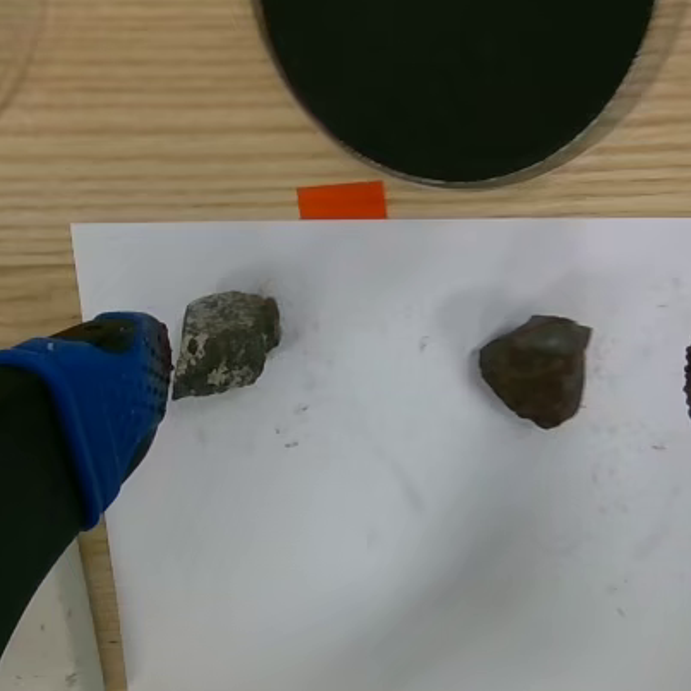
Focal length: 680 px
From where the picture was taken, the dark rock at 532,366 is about 14.9 centimetres away.
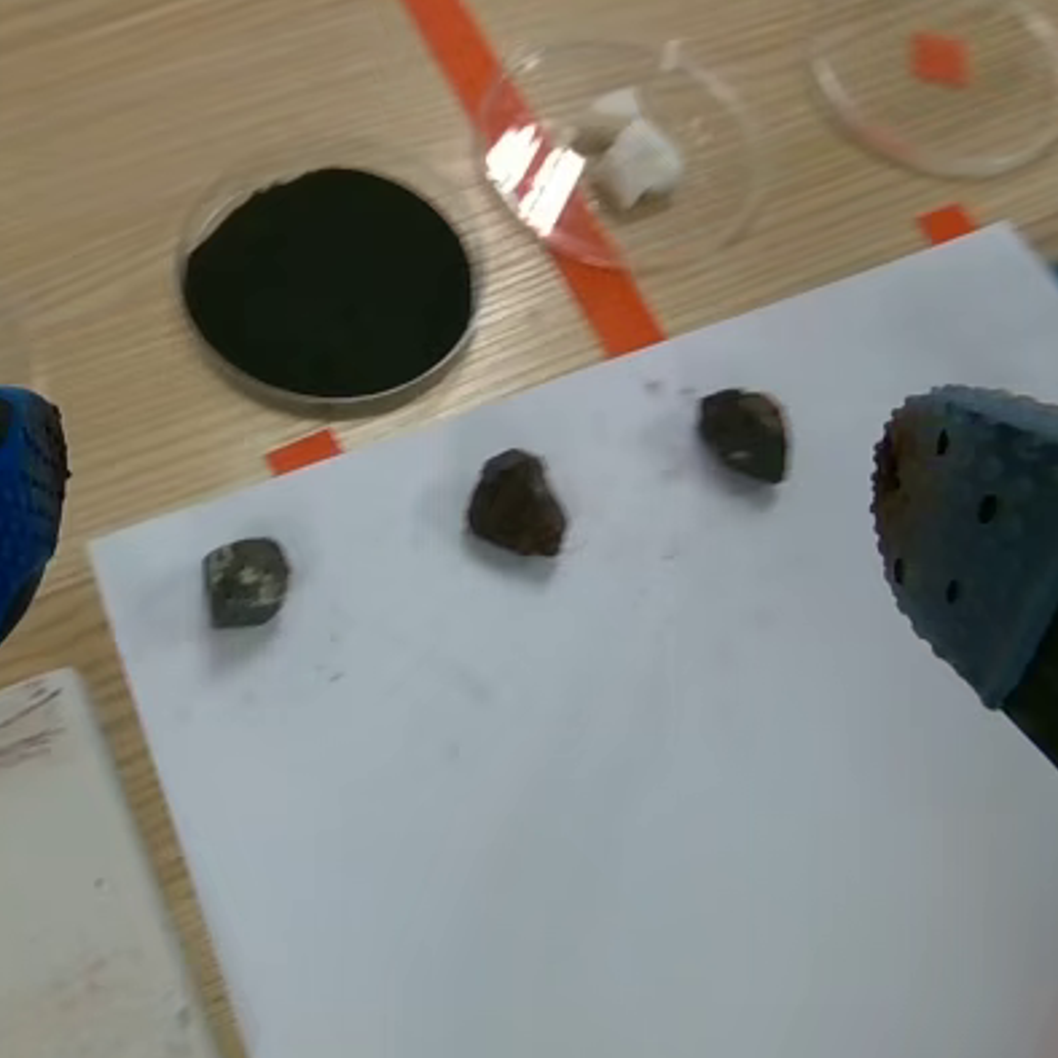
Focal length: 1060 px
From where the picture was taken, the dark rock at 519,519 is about 26.8 centimetres away.
